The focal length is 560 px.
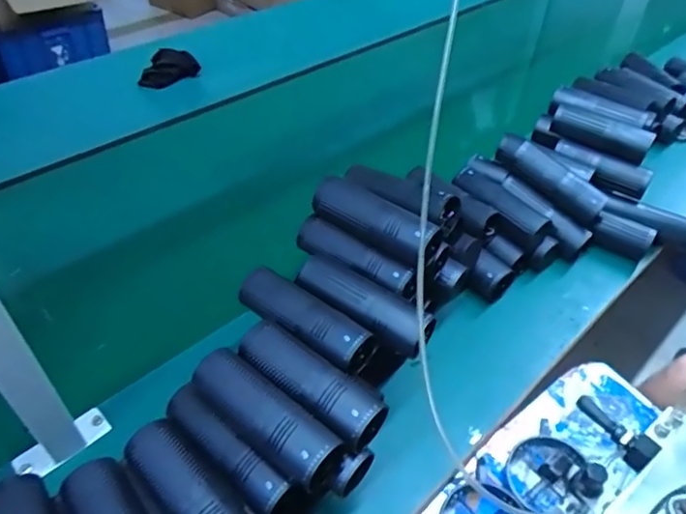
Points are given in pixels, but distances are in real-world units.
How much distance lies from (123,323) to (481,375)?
555mm

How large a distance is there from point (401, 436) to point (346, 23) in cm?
132.4

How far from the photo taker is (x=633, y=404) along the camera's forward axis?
0.730 m

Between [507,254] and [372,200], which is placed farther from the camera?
[507,254]

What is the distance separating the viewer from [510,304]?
32.95 inches

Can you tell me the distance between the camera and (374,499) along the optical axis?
617 millimetres

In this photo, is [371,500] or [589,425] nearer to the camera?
[371,500]

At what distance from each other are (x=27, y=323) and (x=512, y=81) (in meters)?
1.912

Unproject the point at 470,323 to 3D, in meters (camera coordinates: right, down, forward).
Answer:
(0.185, 0.096, 0.799)

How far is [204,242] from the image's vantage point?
948 mm

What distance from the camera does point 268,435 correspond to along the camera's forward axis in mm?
507

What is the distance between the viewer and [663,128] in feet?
3.844

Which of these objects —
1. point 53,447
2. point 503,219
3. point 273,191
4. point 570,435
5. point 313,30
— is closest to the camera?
point 53,447

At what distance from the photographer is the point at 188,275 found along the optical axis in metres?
0.945

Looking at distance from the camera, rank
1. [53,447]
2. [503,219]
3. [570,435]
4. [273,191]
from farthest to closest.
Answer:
[273,191], [503,219], [570,435], [53,447]

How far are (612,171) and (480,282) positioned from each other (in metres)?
0.341

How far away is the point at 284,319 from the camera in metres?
0.609

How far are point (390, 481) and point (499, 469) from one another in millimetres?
139

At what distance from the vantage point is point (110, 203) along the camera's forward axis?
1116mm

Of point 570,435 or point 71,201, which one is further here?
point 71,201

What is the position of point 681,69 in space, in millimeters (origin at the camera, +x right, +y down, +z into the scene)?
(815, -453, 1322)

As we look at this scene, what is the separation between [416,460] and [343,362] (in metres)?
0.171

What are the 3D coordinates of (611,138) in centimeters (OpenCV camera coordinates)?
(45.4, -20.0, 92.9)
